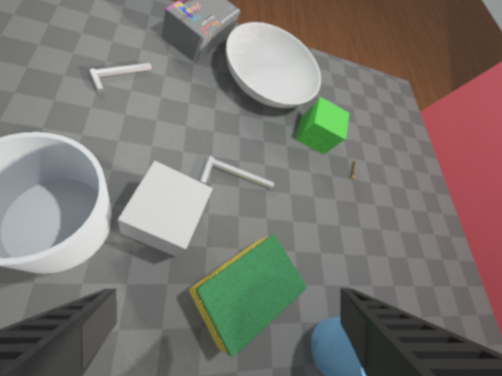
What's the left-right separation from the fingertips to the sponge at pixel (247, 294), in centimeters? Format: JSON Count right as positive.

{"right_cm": 0.9}

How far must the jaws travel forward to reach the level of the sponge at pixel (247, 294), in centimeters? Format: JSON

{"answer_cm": 11.0}

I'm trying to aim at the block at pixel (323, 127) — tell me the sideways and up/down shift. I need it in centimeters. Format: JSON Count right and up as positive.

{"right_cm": 10.4, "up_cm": 9.6}

